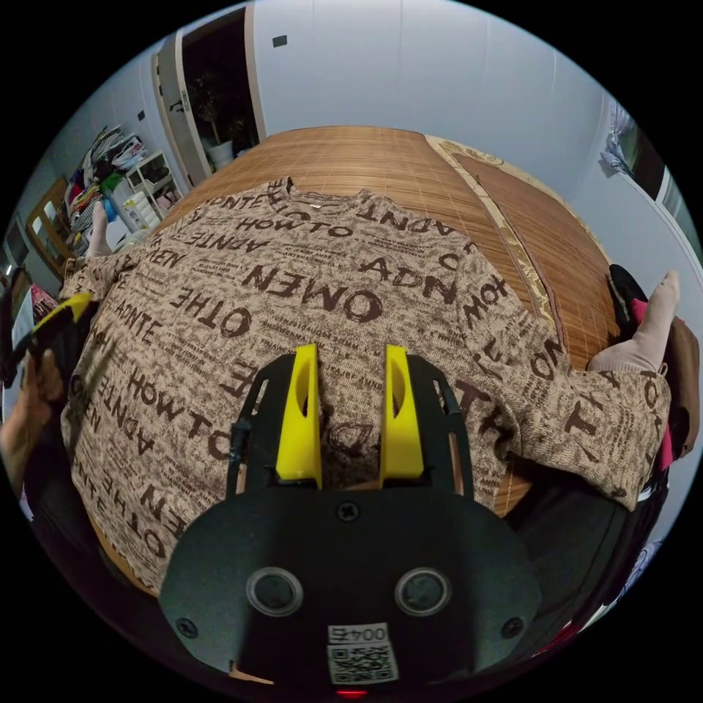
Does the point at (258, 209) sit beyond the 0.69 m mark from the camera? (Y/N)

N

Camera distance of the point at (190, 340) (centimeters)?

Approximately 18.7 cm.

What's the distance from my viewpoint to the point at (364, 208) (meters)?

Somewhere near 0.263 m.

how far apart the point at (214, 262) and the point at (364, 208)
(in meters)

The distance is about 0.230 m.

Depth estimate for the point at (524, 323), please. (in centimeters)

18.3 cm or so.

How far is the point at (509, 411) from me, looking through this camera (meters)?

Estimated at 0.126 m.

